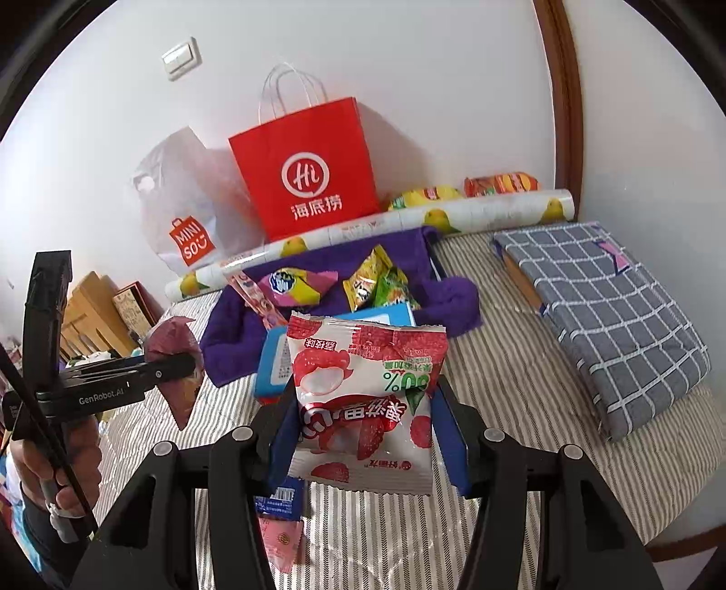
- Depth order question: does pixel [384, 182] come after pixel [291, 527] going away from the camera? Reply YES or NO.
- YES
- Who is nearer to the camera, pixel [280, 309] or pixel [138, 278]?
- pixel [280, 309]
- Pixel [398, 71]: more than 8 inches from the lens or not? Reply YES or NO.
- YES
